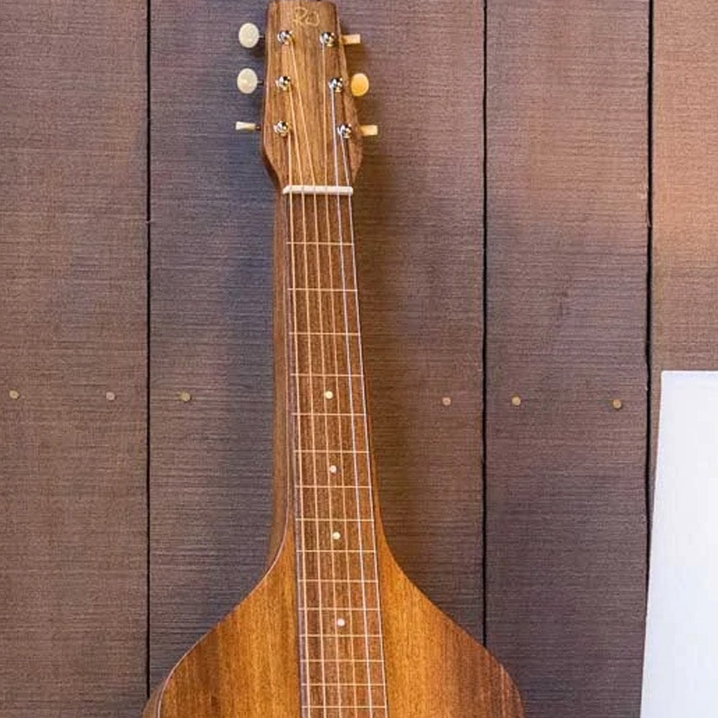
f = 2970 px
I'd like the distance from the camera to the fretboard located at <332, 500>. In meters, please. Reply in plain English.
It's about 2.03 meters away.
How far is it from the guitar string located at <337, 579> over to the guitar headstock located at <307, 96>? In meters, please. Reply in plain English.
Close to 0.35 meters.
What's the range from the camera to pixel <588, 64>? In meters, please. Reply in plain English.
Depth: 2.18 meters.
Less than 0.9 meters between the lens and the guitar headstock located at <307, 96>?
nope
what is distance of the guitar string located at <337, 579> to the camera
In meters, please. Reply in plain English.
That's 2.03 meters.
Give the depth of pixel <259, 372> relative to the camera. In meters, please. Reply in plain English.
That's 2.14 meters.
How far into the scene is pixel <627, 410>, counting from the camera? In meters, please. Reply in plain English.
2.19 meters from the camera.
